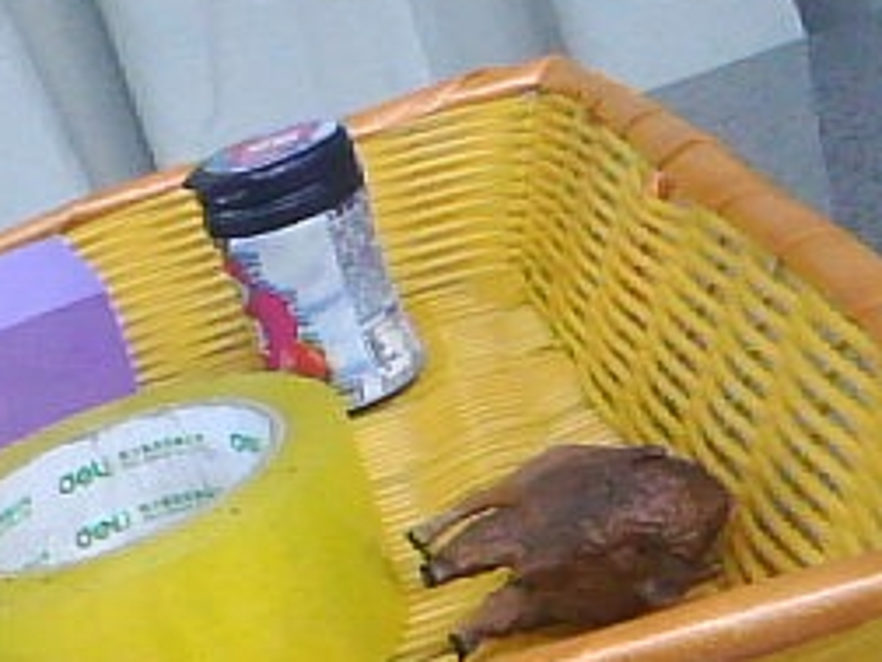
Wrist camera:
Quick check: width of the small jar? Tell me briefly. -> Something like 41 mm.
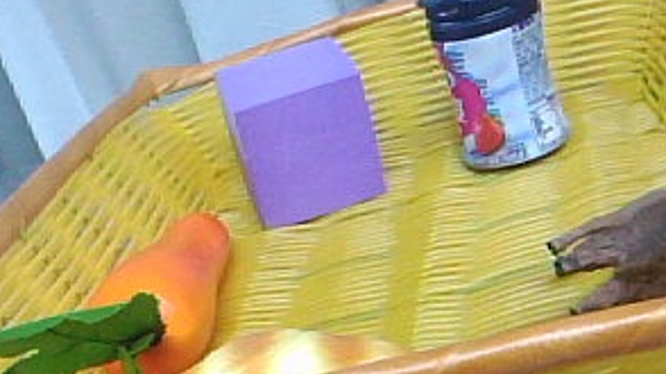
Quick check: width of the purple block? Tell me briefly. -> Something like 57 mm.
